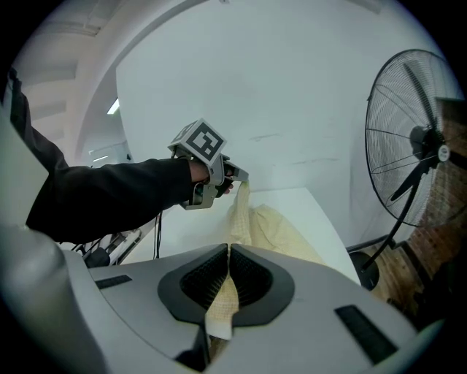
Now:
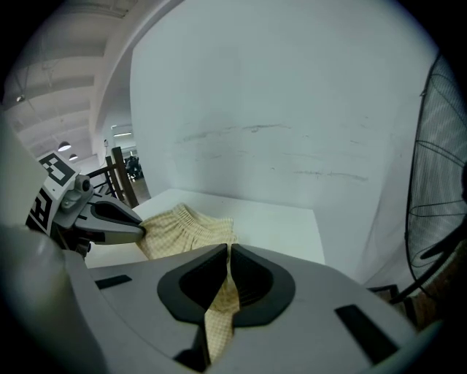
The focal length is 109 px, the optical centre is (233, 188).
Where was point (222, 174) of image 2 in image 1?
hidden
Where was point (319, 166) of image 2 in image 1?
[303, 157]
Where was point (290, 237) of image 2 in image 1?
[299, 204]
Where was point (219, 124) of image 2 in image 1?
[227, 139]
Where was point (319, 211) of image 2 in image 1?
[308, 186]
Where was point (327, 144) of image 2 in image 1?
[305, 142]
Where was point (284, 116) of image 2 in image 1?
[276, 129]
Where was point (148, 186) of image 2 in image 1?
hidden
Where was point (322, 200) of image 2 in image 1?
[309, 179]
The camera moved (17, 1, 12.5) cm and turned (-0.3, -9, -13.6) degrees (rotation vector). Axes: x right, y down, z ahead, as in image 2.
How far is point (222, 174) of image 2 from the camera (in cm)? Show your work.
Same point in image 1: hidden, so can't triangulate
Depth by eye ≈ 48.4 cm
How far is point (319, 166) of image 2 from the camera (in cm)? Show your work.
Same point in image 1: (303, 157)
Lens distortion: too large to triangulate
Depth by eye ≈ 30.8 cm
